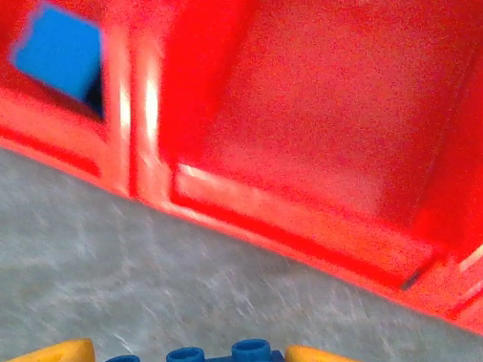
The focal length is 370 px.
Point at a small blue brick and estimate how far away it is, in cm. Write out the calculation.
Location: (59, 55)
Edge pixels: (46, 83), (78, 18)
Size in the image = sqrt((78 - 46)**2 + (83 - 18)**2) = 72 px
Physical size ~ 3.2 cm
Distance = focal length * physical size / size in the image = 370 * 3.2 / 72 = 16.4 cm
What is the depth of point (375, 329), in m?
0.159
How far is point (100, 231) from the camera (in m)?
0.184
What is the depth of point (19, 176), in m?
0.194
